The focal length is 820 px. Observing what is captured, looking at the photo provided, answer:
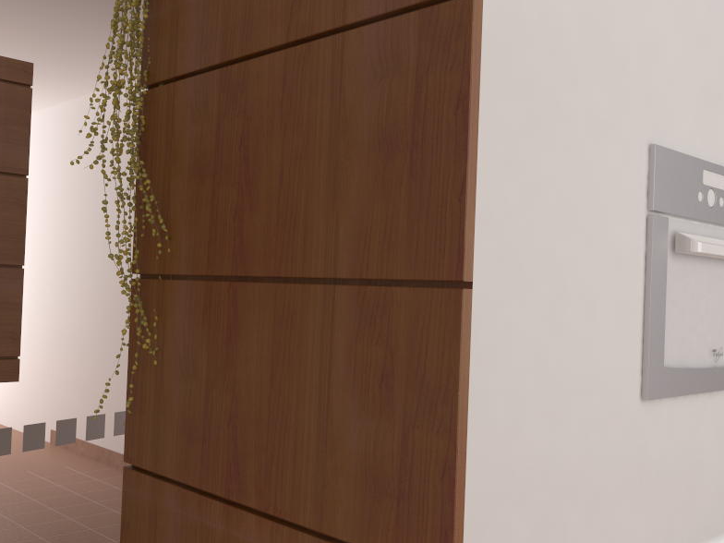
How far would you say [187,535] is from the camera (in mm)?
1546

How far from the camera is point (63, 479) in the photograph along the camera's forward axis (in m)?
4.85

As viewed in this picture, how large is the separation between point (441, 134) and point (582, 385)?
0.48 metres

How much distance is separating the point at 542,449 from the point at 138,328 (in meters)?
0.84

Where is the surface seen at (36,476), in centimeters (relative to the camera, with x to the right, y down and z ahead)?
(-196, 123, 490)

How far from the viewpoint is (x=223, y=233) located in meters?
1.51

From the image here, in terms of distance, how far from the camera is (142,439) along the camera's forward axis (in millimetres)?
1680

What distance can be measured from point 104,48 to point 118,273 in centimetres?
335

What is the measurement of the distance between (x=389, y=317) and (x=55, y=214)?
5394mm

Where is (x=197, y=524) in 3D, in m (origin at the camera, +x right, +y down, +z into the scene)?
(-0.31, 0.47, 1.53)

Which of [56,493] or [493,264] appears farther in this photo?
[56,493]

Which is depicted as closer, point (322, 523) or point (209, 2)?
point (322, 523)

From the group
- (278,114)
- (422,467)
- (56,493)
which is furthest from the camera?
(56,493)

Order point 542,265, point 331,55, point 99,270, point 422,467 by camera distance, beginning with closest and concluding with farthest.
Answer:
point 422,467 → point 542,265 → point 331,55 → point 99,270

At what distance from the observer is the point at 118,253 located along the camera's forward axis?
533 centimetres

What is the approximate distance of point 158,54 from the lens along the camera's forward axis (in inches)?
67.1

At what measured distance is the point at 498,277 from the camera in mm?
1155

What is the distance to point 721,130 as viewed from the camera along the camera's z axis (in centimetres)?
168

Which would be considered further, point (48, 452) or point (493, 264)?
point (48, 452)

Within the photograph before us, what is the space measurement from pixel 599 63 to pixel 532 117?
0.22 m

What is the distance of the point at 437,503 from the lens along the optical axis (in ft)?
3.66

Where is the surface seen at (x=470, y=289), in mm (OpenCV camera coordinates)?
(147, 24, 1112)

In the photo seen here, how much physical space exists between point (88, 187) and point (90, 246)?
42 cm
